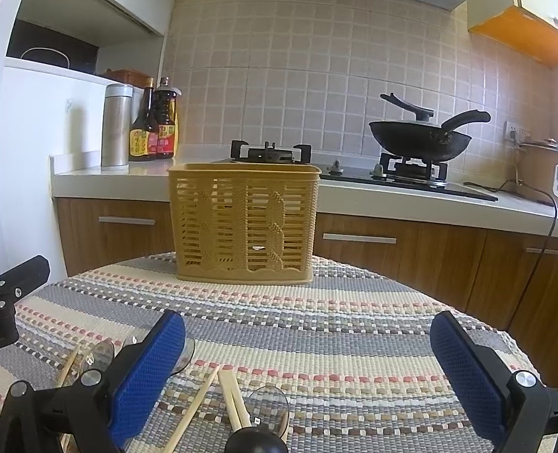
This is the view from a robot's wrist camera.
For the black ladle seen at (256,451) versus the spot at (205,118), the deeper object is the spot at (205,118).
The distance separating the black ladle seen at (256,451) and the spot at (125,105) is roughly 700 mm.
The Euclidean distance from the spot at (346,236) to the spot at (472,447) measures 444 mm.
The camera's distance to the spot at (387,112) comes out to 1034 mm.
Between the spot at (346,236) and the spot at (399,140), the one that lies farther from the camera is the spot at (399,140).
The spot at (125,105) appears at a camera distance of 593 mm.
